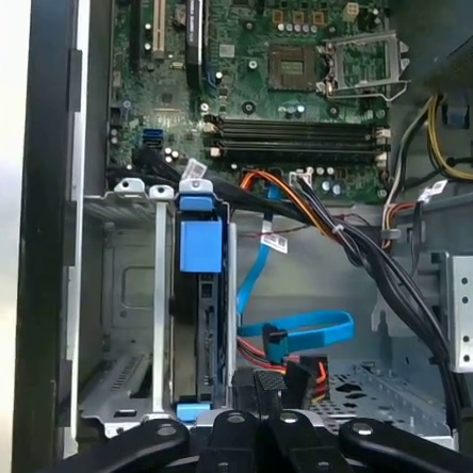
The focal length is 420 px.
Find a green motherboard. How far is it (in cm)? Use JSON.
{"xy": [274, 26], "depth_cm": 37.5}
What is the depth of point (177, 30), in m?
0.368
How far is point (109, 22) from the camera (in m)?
0.355
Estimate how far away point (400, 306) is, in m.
0.259
